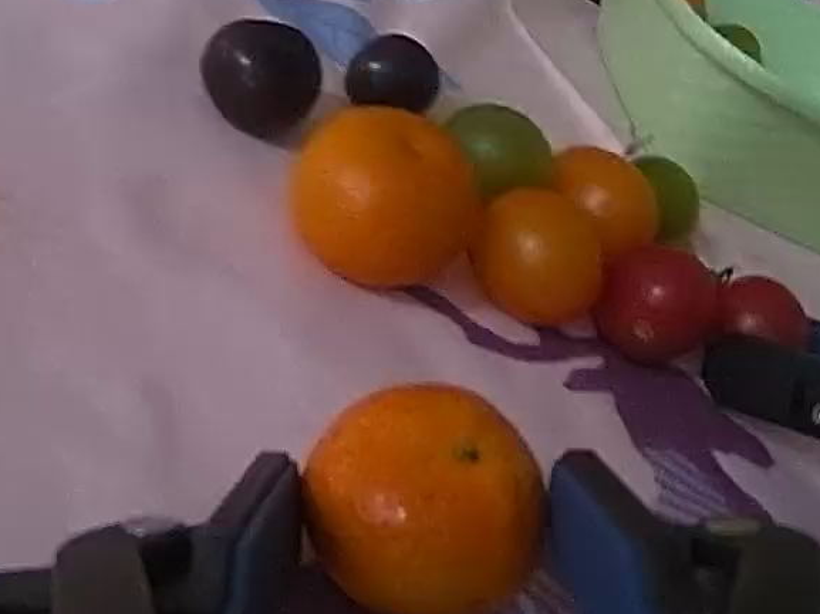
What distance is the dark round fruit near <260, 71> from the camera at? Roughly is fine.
0.24 m.
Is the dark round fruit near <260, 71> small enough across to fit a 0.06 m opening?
Yes.
